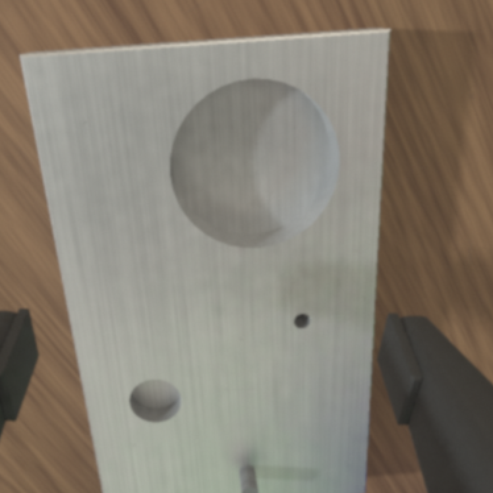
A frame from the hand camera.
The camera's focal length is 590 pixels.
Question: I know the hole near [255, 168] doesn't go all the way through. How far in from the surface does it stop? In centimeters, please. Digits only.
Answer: 1.0

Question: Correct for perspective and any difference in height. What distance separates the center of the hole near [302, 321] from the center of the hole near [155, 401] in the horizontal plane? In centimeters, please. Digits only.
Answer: 4.5

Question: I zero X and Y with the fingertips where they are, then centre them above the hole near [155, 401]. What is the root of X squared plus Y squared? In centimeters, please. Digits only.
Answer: 4.0

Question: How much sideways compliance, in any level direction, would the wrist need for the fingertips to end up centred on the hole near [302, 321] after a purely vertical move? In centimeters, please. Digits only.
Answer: 2.9

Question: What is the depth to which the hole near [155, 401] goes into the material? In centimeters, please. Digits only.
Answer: 0.7

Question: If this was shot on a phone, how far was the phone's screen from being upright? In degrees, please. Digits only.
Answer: 68

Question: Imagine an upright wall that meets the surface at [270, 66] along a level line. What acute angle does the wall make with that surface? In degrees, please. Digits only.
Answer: 90

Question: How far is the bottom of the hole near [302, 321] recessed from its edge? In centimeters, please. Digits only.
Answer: 0.6

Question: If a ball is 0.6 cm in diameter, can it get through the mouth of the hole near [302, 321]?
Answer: No.

